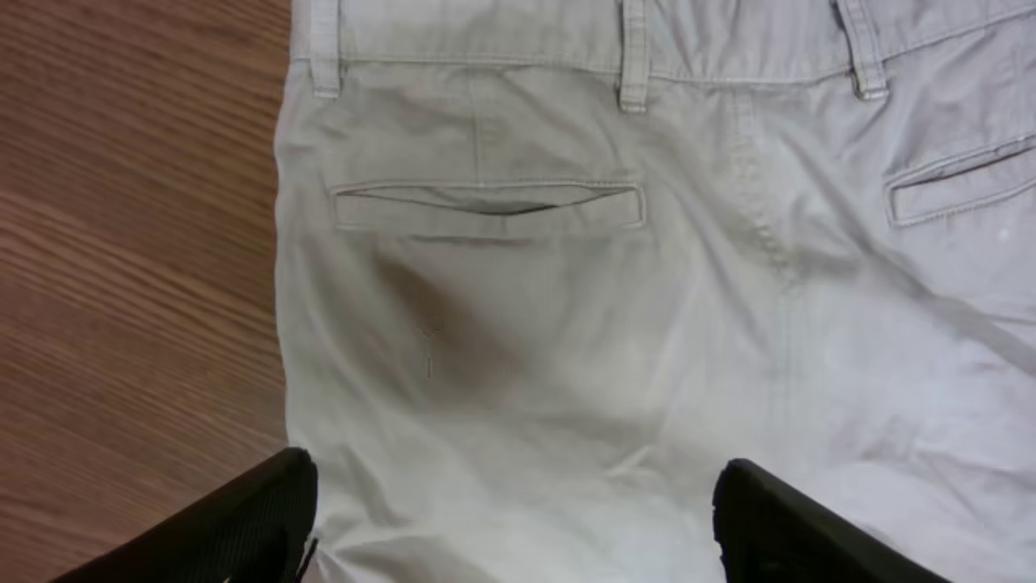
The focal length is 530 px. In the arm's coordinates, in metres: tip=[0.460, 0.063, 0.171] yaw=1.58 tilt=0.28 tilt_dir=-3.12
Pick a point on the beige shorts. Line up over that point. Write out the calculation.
Beige shorts: at (656, 212)
Where the gripper would land: (518, 301)
Error right in the image ~ 0.067 m
Error up in the image ~ 0.044 m
Image right, in the arm's axes = (cos(yaw), sin(yaw)) = (cos(1.58), sin(1.58)) = (-0.009, 1.000)
Image up, in the arm's axes = (-sin(yaw), cos(yaw)) = (-1.000, -0.009)
Move = error right * image right + error up * image up = 0.067 * (-0.009, 1.000) + 0.044 * (-1.000, -0.009) = (-0.045, 0.067) m
New position = tip + move = (0.460, 0.063) + (-0.045, 0.067) = (0.415, 0.130) m
Distance to move = sqrt((-0.045)**2 + 0.067**2) = 0.081 m
Lined up already (within 0.02 m)? 0.081 >= 0.02, so no
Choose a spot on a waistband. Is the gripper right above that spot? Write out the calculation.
Waistband: at (721, 41)
Where the gripper would land: (518, 301)
Error right in the image ~ 0.093 m
Error up in the image ~ 0.124 m
Image right, in the arm's axes = (cos(yaw), sin(yaw)) = (cos(1.58), sin(1.58)) = (-0.009, 1.000)
Image up, in the arm's axes = (-sin(yaw), cos(yaw)) = (-1.000, -0.009)
Move = error right * image right + error up * image up = 0.093 * (-0.009, 1.000) + 0.124 * (-1.000, -0.009) = (-0.125, 0.092) m
New position = tip + move = (0.460, 0.063) + (-0.125, 0.092) = (0.335, 0.155) m
Distance to move = sqrt((-0.125)**2 + 0.092**2) = 0.155 m
Lined up (within 0.02 m)? 0.155 >= 0.02, so no
